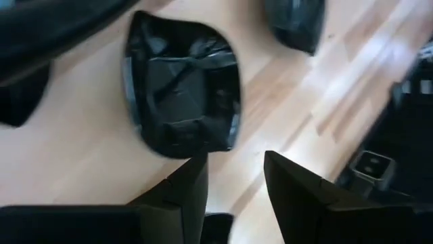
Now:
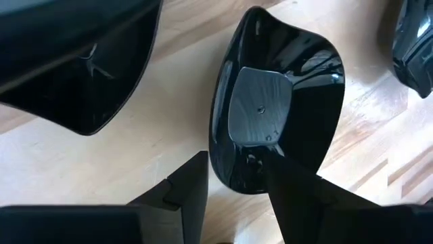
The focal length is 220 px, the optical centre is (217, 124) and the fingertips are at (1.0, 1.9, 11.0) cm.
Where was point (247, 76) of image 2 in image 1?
[157, 65]
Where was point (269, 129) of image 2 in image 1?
[191, 106]
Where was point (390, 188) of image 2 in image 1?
[321, 137]
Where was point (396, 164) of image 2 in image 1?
[320, 116]
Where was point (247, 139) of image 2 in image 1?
[174, 117]
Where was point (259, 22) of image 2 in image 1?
[145, 23]
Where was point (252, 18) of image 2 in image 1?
[136, 22]
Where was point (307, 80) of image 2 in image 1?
[209, 61]
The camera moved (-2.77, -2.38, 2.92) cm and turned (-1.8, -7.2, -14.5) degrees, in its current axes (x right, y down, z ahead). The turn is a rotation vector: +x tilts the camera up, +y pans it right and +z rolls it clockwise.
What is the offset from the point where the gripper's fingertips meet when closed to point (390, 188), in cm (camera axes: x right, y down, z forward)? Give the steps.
Same point in image 1: (321, 137)
Lens distortion: small
With the camera's turn undone = (321, 137) rotated by (1.8, 7.2, 14.5) degrees = (350, 162)
Shift in x = 350 − 390 = -40 px
Pixels from centre = 350 − 217 = 133 px
Depth = (focal length × move right − pixels from centre × move ahead) ÷ shift = (220 × (-2.77) − 133 × 2.92) ÷ (-40) = (-609.4 − 388.36) ÷ (-40) = -997.76 ÷ (-40) = 24.9 cm
Right of the camera ≈ 19.8 cm
Down from the camera ≈ 7.3 cm
Offset = (right, down, depth) − fingertips = (19.8, 7.3, 24.9) − (1.0, 1.9, 11.0) = (18.8, 5.4, 13.9) cm
If I closed now, would that point be between the fingertips? no
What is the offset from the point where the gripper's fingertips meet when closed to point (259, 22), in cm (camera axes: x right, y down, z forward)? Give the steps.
Same point in image 1: (145, 23)
Lens distortion: small
With the camera's turn undone = (145, 23) rotated by (1.8, 7.2, 14.5) degrees = (201, 6)
Shift in x = 201 − 259 = -58 px
Pixels from centre = 201 − 217 = -16 px
Depth = (focal length × move right − pixels from centre × move ahead) ÷ shift = (220 × (-2.77) − (-16) × 2.92) ÷ (-58) = (-609.4 − (-46.72)) ÷ (-58) = -562.68 ÷ (-58) = 9.7 cm
Right of the camera = (x − centre x) × depth ÷ focal length = (259 − 217) × 9.7 ÷ 220 = 1.9 cm
Down from the camera = (y − centre y) × depth ÷ focal length = (22 − 124) × 9.7 ÷ 220 = -4.5 cm
Offset = (right, down, depth) − fingertips = (1.9, -4.5, 9.7) − (1.0, 1.9, 11.0) = (0.9, -6.4, -1.3) cm
If I closed now, would that point be between the fingertips? no
